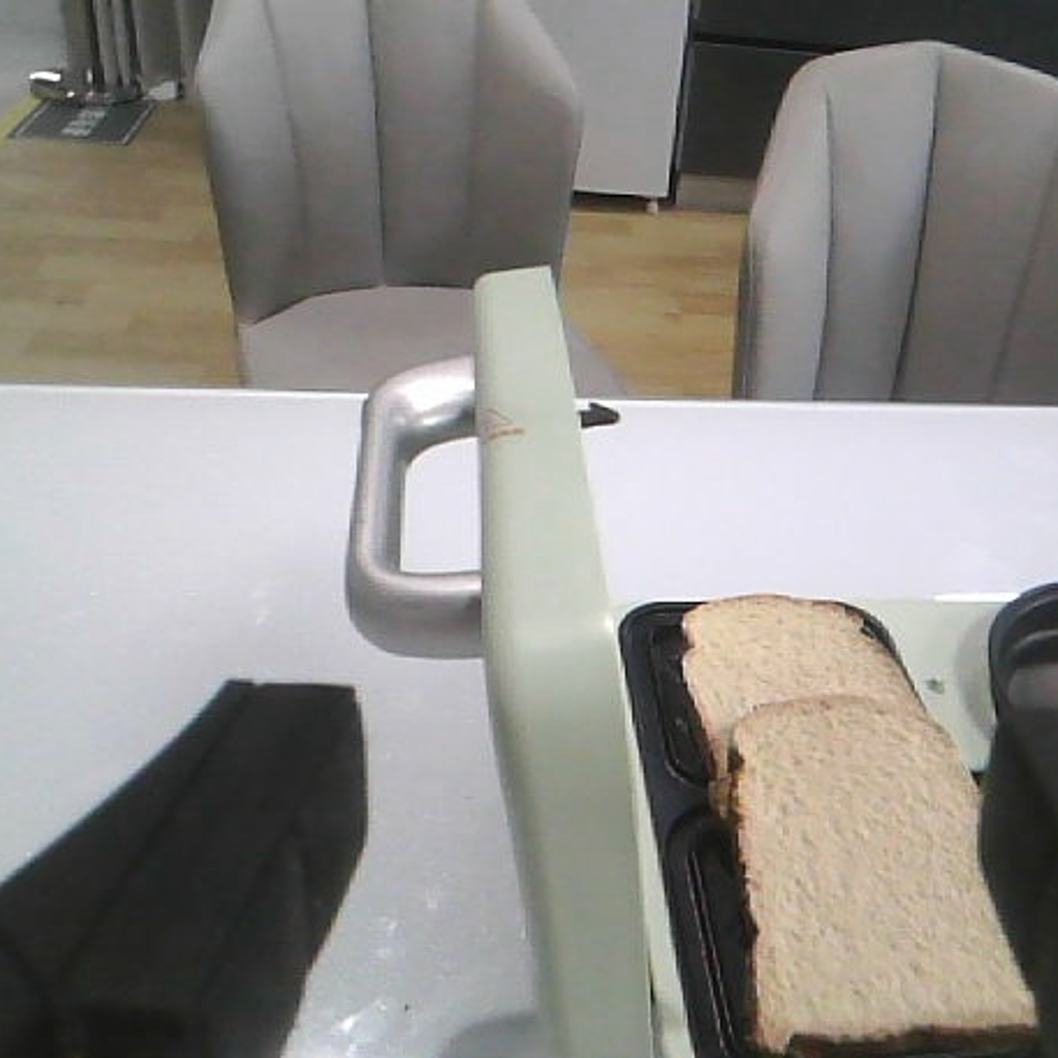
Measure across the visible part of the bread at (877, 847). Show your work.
Physical size ~ 13.3 cm
Edges: (864, 700), (895, 1044)
Size in pixels = sqrt((895 - 864)**2 + (1044 - 700)**2) = 345 px
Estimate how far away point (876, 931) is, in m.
0.398
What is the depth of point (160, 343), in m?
2.393
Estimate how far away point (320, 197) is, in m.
1.521
